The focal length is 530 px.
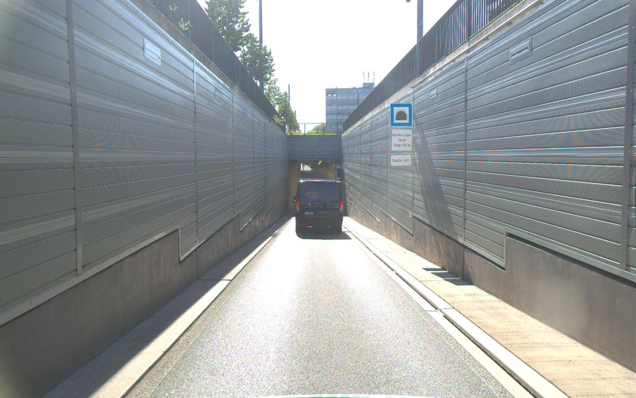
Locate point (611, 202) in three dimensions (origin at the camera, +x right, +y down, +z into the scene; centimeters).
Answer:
(274, 6, 508)

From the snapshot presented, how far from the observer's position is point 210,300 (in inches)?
308

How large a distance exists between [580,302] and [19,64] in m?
5.55

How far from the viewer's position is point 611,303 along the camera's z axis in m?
5.06

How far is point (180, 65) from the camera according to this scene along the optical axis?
27.2 ft

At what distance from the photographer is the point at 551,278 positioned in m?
6.36

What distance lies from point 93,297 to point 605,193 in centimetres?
490

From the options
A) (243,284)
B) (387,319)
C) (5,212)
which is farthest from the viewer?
(243,284)

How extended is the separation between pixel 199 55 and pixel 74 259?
626 centimetres

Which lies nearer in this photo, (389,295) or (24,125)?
(24,125)

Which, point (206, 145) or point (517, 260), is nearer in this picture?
point (517, 260)

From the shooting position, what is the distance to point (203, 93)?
33.1 feet

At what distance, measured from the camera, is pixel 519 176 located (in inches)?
287

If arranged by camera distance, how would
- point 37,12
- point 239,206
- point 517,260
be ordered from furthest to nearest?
point 239,206, point 517,260, point 37,12

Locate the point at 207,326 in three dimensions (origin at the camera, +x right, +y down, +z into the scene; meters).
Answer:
(-1.41, 1.51, 6.52)

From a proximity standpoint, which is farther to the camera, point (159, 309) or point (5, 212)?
point (159, 309)

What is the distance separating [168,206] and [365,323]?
3154mm

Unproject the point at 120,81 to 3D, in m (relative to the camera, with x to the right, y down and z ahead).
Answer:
(-2.13, -1.15, 5.62)

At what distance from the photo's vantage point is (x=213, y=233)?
37.1ft

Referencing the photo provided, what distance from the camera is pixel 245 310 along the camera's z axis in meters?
7.31

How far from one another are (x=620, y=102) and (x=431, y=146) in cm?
746

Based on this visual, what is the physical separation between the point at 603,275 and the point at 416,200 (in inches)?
361

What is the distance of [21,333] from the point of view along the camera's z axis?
3.68m
